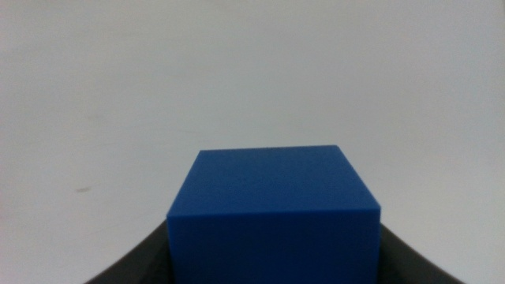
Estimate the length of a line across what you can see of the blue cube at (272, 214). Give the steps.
Real span ~ 5.6 cm
Opposite edges: (167, 214), (379, 214)
Span in pixels = 379 - 167 = 212 px
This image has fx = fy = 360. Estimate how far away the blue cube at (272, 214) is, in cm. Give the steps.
Depth = focal length * real span / span in pixels = 360 * 5.6 / 212 = 9.5 cm
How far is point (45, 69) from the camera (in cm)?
28.9
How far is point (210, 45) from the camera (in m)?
0.290
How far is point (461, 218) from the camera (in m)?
0.296
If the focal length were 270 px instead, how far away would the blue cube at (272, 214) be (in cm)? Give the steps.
Depth = focal length * real span / span in pixels = 270 * 5.6 / 212 = 7.1 cm
